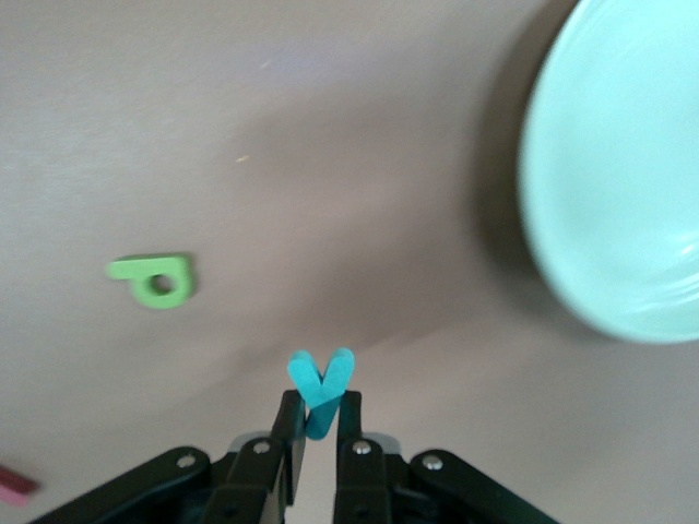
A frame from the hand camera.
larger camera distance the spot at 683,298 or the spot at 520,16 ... The spot at 683,298.
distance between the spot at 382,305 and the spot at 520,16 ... 14.5 cm.
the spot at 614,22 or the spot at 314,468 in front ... The spot at 614,22.
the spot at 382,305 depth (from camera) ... 21.5 cm.
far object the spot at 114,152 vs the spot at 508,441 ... The spot at 508,441.
